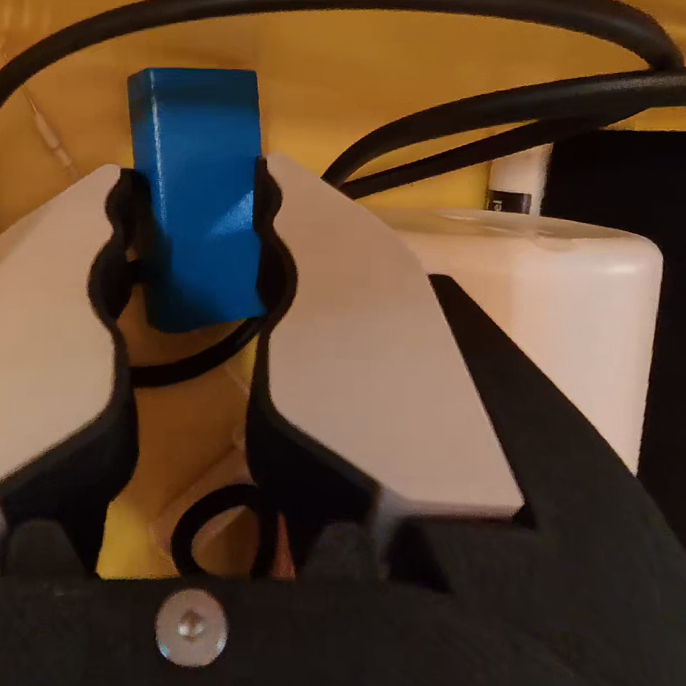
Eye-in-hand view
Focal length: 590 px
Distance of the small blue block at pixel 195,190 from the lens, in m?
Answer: Looks like 0.124 m.
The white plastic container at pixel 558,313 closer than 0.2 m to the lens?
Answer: yes
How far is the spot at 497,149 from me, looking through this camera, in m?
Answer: That's 0.138 m.
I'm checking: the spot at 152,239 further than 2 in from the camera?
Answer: yes
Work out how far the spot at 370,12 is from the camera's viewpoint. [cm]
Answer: It's about 9.3 cm away.
